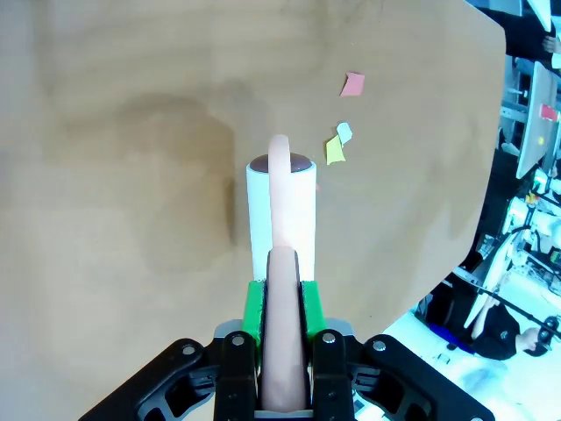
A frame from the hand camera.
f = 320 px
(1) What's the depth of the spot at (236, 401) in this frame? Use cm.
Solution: 8.1 cm
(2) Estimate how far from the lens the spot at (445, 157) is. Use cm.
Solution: 45.9 cm
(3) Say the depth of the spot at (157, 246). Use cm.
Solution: 22.4 cm
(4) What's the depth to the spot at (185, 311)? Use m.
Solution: 0.261 m
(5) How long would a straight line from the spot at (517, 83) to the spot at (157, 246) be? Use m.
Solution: 4.688 m
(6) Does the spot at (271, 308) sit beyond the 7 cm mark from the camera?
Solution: Yes
